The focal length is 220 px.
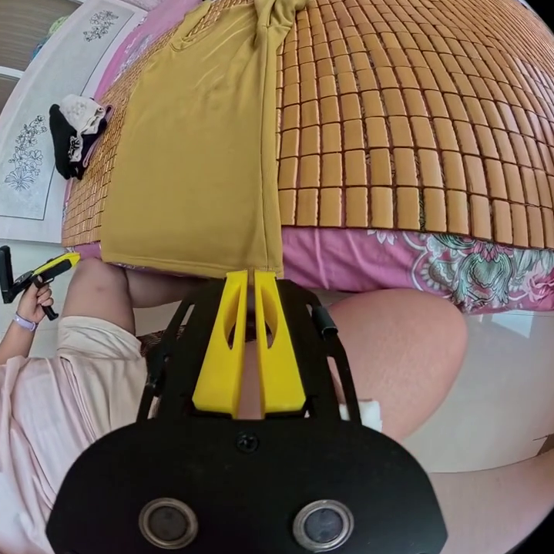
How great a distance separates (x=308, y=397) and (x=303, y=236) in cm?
17.5

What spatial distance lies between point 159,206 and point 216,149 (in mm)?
141

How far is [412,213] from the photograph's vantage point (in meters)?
0.170

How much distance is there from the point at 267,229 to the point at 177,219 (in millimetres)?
157

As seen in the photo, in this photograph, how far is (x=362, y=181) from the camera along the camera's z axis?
0.188 m

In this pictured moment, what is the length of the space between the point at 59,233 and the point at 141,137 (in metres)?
0.912

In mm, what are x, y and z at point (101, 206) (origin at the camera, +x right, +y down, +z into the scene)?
(-483, -200, 456)

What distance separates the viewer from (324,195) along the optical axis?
204mm

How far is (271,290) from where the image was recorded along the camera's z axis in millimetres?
104

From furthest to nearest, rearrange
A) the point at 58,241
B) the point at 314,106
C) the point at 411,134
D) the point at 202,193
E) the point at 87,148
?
the point at 58,241 > the point at 87,148 > the point at 202,193 > the point at 314,106 > the point at 411,134

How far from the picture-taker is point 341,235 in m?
0.200

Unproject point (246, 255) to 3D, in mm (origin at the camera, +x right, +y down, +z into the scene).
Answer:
(-35, -25, 245)

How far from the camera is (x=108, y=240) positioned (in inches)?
16.30

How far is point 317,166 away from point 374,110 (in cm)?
9.3

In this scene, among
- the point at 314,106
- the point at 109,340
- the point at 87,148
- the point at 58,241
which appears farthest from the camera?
the point at 58,241

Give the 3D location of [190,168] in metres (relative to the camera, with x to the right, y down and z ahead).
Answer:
(-0.128, -0.166, 0.288)

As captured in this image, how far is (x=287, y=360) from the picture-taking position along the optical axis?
0.073 m

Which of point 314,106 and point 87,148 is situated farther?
point 87,148

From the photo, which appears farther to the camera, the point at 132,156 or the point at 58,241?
the point at 58,241

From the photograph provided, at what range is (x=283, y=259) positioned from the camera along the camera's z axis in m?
0.236

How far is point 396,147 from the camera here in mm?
173

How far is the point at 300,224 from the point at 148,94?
0.567 metres

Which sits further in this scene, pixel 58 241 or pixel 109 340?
pixel 58 241
